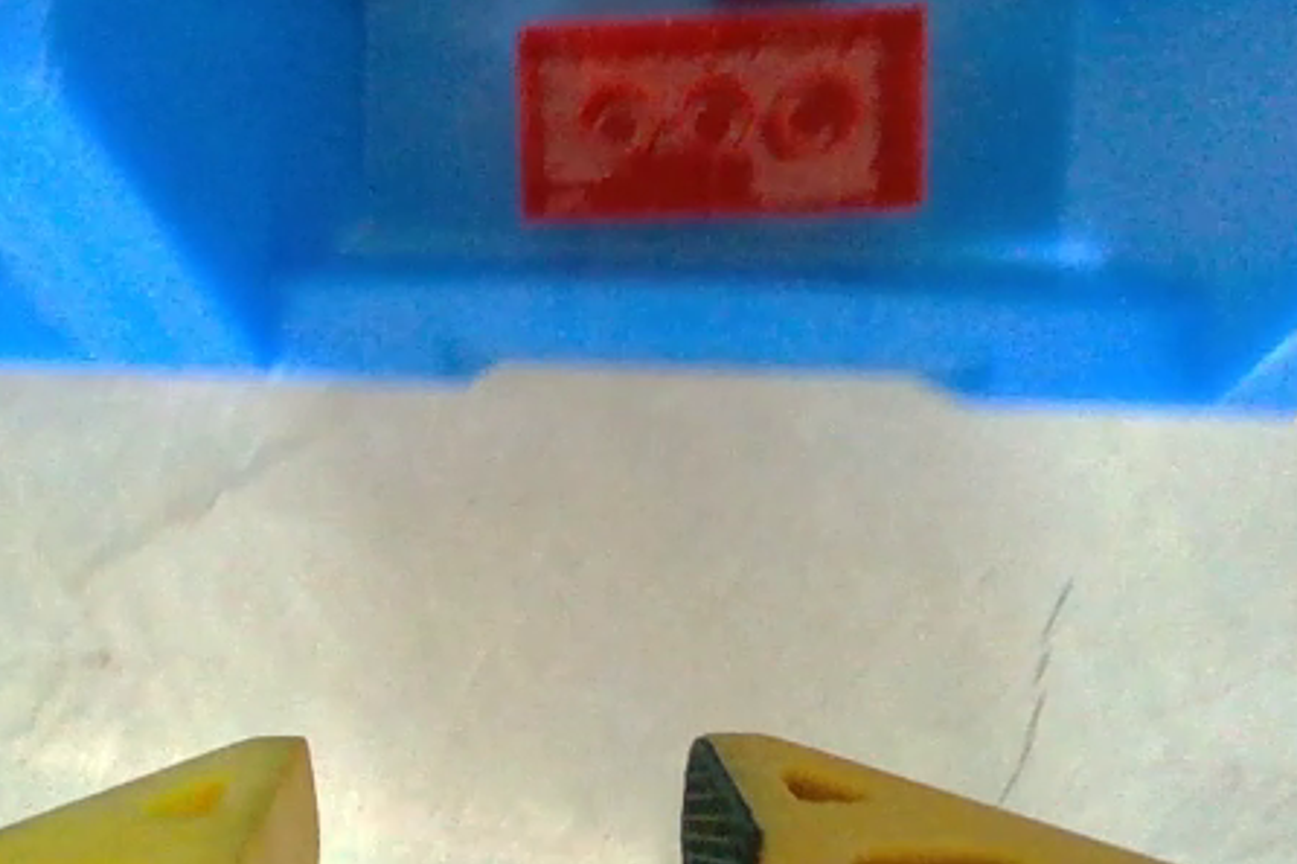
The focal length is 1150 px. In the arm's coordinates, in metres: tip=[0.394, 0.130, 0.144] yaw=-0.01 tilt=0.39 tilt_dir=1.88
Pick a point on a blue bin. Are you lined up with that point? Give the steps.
Blue bin: pixel (184, 42)
Going straight down, the gripper lands at: (581, 488)
Offset right in the image ≈ -0.043 m
Offset up in the image ≈ 0.070 m
Image right, in the arm's axes = (cos(yaw), sin(yaw)) = (cos(-0.01), sin(-0.01)) = (1.000, -0.010)
Image up, in the arm's axes = (-sin(yaw), cos(yaw)) = (0.010, 1.000)
Move = offset right × image right + offset up × image up = -0.043 × (1.000, -0.010) + 0.070 × (0.010, 1.000) = (-0.042, 0.070) m
Goal = tip + move = (0.394, 0.130) + (-0.042, 0.070) = (0.352, 0.200) m
Length of the move = √((-0.042)² + 0.070²) = 0.082 m
Lined up (within 0.02 m)? 0.082 ≥ 0.02, so no
